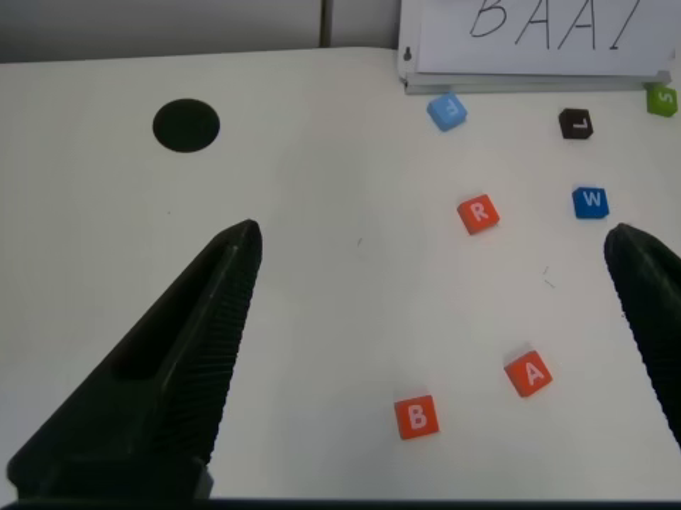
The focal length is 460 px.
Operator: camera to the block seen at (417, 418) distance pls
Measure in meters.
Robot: 0.366
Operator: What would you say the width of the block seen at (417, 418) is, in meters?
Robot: 0.030
